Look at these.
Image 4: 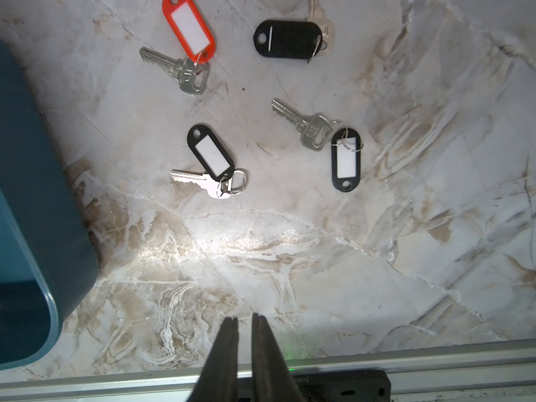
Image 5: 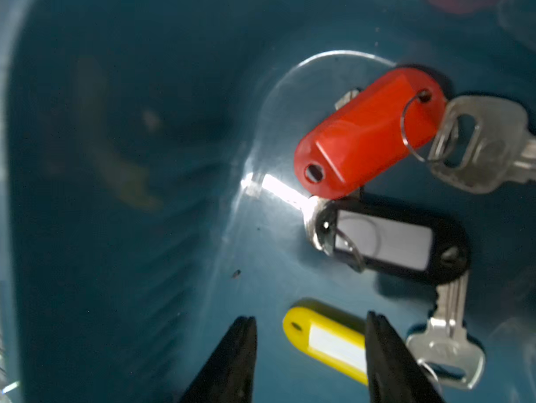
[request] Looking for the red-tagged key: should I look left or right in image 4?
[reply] Left.
